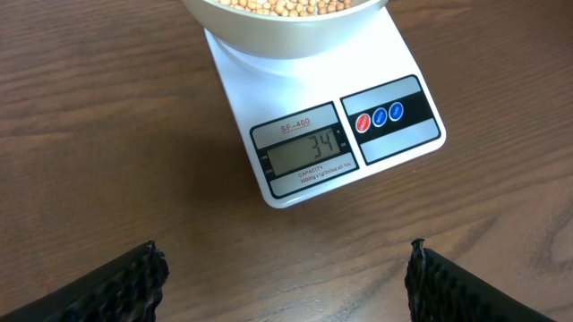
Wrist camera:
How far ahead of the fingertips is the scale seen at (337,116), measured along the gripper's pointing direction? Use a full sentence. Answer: Only counting the approach direction, the scale seen at (337,116) is forward of the fingertip plane by 14.3 cm.
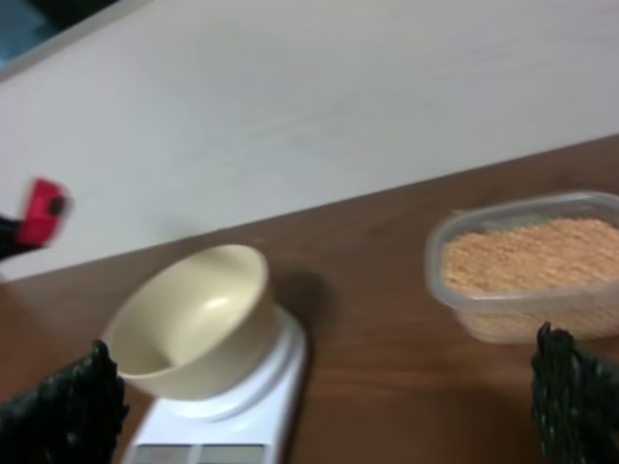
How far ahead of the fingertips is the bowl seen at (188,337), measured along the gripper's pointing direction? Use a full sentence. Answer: Only counting the approach direction, the bowl seen at (188,337) is forward of the fingertip plane by 28.9 cm.
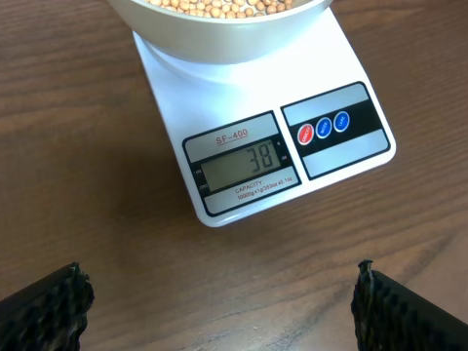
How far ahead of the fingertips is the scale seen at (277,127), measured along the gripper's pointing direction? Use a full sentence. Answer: Only counting the approach direction, the scale seen at (277,127) is forward of the fingertip plane by 14.2 cm.
